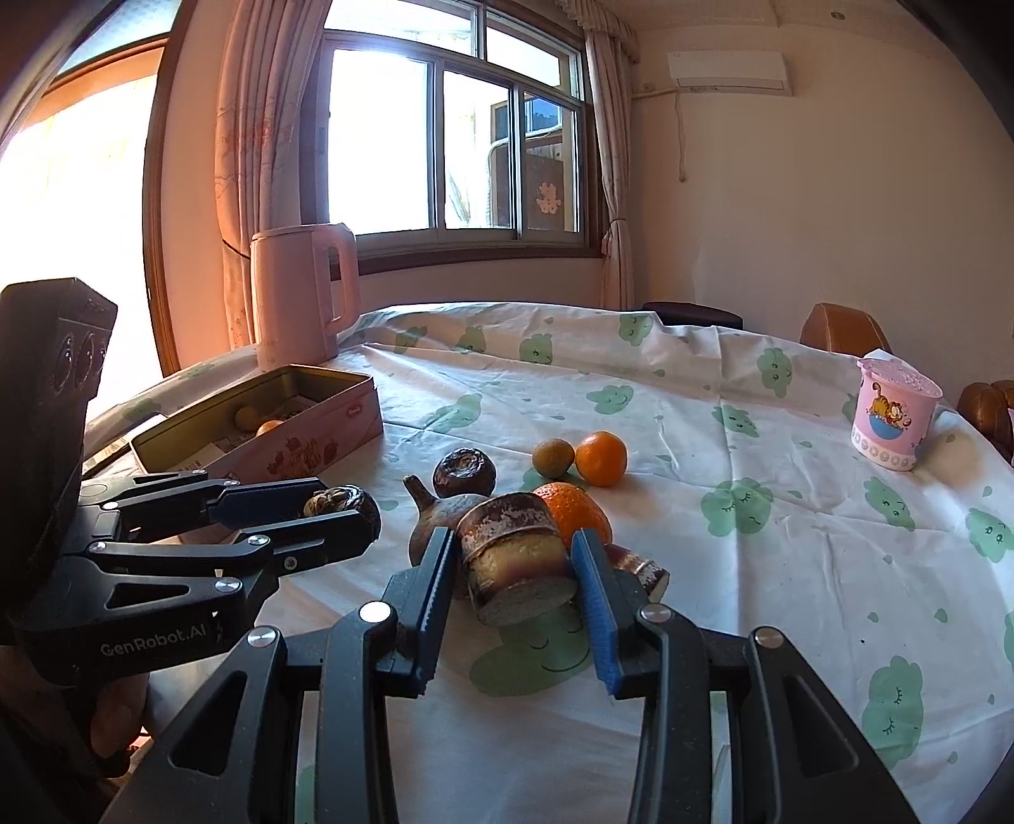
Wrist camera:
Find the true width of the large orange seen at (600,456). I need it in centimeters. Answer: About 3.2 cm.
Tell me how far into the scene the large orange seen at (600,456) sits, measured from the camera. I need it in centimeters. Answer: About 23.4 cm.
